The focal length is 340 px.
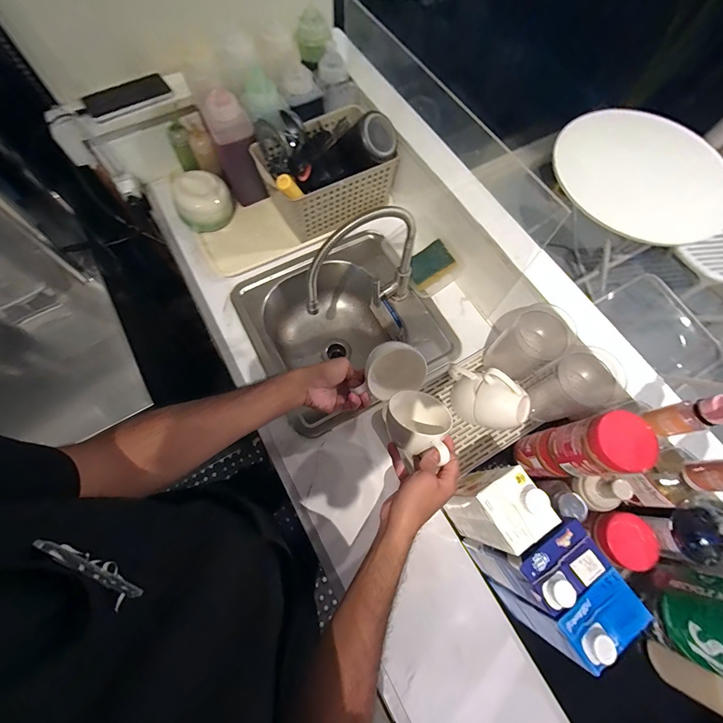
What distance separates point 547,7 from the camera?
1520 millimetres

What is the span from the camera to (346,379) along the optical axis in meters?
0.528

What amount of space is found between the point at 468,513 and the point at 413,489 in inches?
8.09

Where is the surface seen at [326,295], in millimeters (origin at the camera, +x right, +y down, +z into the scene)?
(-87, -163, 835)

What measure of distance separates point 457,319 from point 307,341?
34.8 centimetres

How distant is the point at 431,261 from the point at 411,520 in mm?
510

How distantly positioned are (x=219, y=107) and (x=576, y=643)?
935mm

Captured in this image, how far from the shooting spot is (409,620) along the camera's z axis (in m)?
0.527

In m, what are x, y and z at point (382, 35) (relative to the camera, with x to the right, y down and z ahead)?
(0.041, -0.634, 0.657)

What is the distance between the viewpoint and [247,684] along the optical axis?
0.835 feet

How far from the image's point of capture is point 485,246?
701 mm

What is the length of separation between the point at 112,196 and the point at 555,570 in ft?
3.293

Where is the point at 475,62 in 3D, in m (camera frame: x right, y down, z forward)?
(0.596, -1.563, 1.766)

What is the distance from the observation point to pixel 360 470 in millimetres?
599

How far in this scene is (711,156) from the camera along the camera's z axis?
3.315 feet

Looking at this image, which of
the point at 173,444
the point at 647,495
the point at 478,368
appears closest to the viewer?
the point at 173,444

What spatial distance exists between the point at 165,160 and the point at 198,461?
2.336ft

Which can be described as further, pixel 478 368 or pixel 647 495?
pixel 478 368

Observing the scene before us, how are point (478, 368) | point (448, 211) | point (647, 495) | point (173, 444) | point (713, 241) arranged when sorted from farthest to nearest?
point (713, 241) → point (448, 211) → point (478, 368) → point (647, 495) → point (173, 444)

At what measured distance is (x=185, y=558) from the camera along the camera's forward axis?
1.051 feet

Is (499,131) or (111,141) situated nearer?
(111,141)

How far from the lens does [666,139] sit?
104.3 centimetres

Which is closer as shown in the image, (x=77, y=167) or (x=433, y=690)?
(x=433, y=690)
